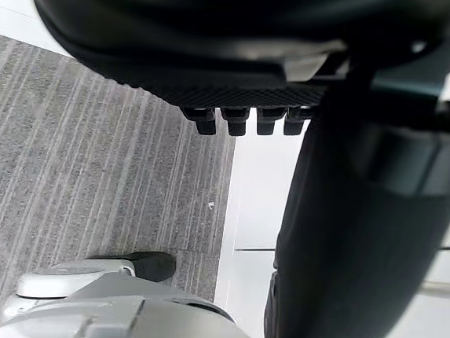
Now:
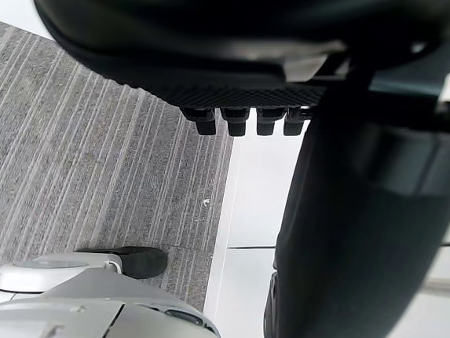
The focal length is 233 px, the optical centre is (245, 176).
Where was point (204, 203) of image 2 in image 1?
[209, 206]
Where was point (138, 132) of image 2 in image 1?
[142, 139]
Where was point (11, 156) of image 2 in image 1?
[19, 168]
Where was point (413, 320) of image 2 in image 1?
[417, 317]
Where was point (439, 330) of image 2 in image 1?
[441, 326]
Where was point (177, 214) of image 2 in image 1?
[184, 219]
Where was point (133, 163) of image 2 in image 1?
[138, 170]
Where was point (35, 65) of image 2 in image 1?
[38, 78]
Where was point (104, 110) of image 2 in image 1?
[108, 119]
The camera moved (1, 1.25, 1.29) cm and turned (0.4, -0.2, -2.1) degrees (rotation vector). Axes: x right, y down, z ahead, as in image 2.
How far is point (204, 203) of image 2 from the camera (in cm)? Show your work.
Match in image 1: (209, 206)
Lens distortion: small
Corrected for the turn = (209, 206) rotated by (-0.4, 0.2, 2.1) degrees = (209, 206)
Shift in x = 209 − 204 = 5 px, too small to triangulate
Depth ≈ 63.8 cm
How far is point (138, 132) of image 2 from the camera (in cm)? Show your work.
Match in image 1: (142, 139)
Lens distortion: small
Corrected for the turn = (142, 139) rotated by (-0.4, 0.2, 2.1) degrees = (144, 137)
Shift in x = 144 − 138 = 6 px, too small to triangulate
Depth ≈ 61.2 cm
